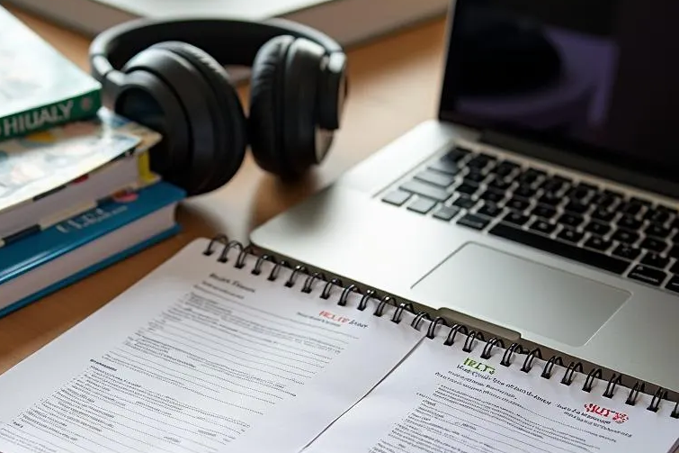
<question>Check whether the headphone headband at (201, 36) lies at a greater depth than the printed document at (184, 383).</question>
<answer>Yes.</answer>
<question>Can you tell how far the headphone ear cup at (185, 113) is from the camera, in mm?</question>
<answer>~1190 millimetres.</answer>
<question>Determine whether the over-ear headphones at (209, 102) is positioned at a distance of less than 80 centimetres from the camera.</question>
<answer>No.</answer>
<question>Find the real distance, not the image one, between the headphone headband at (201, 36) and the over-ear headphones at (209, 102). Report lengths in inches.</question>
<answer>~5.9 inches.</answer>
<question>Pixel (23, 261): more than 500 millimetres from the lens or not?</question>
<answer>Yes.</answer>
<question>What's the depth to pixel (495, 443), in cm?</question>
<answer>~102.2 centimetres.</answer>
